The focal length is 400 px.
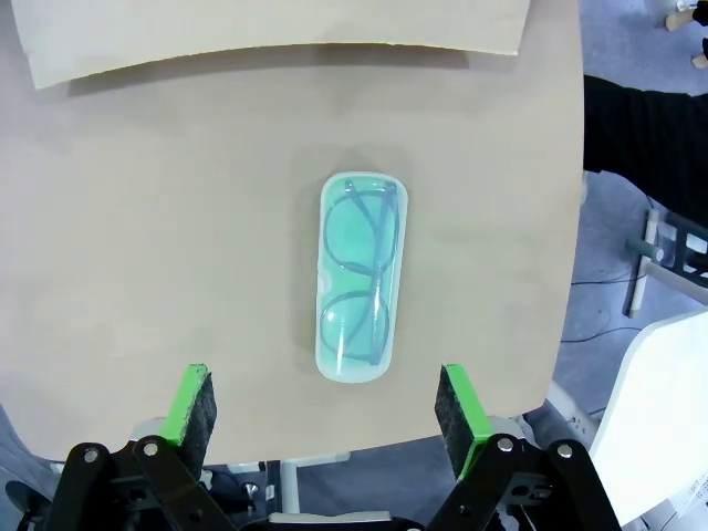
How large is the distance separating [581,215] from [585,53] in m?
0.623

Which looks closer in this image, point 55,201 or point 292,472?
point 55,201

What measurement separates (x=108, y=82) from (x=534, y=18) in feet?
1.102

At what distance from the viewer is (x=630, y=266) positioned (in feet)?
4.803

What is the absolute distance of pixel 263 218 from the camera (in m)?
0.283

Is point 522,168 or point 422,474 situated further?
point 422,474

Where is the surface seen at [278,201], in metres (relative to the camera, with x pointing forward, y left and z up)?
(0.281, 0.055, 0.052)

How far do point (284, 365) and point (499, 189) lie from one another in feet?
0.753

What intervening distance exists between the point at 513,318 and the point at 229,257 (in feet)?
0.841

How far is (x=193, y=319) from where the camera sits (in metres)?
0.300

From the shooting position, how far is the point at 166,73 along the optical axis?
0.234 meters

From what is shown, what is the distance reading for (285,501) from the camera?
48.07 inches

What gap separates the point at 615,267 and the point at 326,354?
1.614 meters

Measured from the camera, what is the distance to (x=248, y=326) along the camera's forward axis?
31.0 centimetres

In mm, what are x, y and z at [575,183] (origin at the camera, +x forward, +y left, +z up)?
(317, -199, 82)

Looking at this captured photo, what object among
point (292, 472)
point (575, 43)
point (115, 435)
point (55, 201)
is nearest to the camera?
point (55, 201)

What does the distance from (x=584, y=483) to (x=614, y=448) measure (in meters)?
0.585

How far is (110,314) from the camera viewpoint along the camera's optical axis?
28.6 centimetres

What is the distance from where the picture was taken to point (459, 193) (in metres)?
0.301

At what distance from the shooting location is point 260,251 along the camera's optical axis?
291mm

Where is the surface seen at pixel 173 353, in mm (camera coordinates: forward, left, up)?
(308, 152, -67)

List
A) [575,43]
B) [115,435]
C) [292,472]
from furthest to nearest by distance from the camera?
[292,472] > [115,435] > [575,43]
